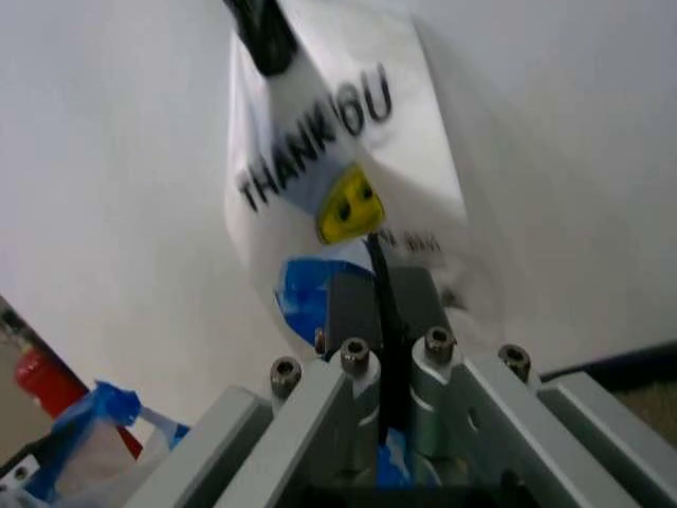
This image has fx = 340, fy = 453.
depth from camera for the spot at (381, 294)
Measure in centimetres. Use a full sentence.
Seen from the camera, the spot at (381, 294) lies at a depth of 11.5 cm.
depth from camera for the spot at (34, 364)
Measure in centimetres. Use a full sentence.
Seen from the camera, the spot at (34, 364) lies at a depth of 79.4 cm.
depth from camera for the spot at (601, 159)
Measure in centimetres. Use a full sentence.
Seen from the camera, the spot at (601, 159) lies at a depth of 35.9 cm.
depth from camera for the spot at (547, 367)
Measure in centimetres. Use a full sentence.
Seen from the camera, the spot at (547, 367) lies at a depth of 48.9 cm.
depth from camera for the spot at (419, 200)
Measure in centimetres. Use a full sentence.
Seen from the camera, the spot at (419, 200) lies at a depth of 35.1 cm.
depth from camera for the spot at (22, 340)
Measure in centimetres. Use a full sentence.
Seen from the camera, the spot at (22, 340) lies at a depth of 80.8 cm.
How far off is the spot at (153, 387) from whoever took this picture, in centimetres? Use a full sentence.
The scene depth at the spot at (153, 387) is 74.4 cm.
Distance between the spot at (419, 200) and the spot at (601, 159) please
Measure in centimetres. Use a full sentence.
The actual distance between the spot at (419, 200) and the spot at (601, 159) is close to 19.9 cm.
